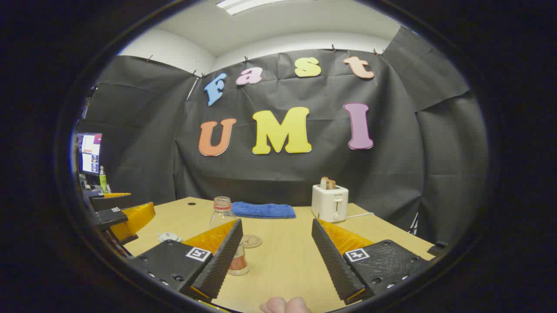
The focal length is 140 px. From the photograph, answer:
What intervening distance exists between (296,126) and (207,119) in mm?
758

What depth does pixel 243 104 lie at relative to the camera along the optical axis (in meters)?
0.954

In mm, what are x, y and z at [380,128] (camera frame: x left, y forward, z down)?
(-573, 629, -203)

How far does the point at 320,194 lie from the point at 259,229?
30.3cm

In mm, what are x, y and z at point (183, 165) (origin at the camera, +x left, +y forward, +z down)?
(842, 1021, 56)

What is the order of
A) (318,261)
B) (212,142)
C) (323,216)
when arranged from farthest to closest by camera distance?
(212,142)
(323,216)
(318,261)

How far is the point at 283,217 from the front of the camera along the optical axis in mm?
611

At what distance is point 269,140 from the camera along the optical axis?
84.7 cm

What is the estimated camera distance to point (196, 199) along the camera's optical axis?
846 millimetres

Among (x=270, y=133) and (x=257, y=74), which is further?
(x=257, y=74)

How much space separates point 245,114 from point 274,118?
0.241 meters

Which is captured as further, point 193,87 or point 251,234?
point 193,87

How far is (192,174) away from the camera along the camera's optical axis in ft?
3.185

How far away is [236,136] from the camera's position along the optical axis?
91.3 centimetres

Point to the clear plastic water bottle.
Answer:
(222,217)

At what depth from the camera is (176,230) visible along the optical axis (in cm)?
37.1

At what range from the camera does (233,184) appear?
2.830ft

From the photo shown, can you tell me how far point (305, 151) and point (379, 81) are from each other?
0.818m
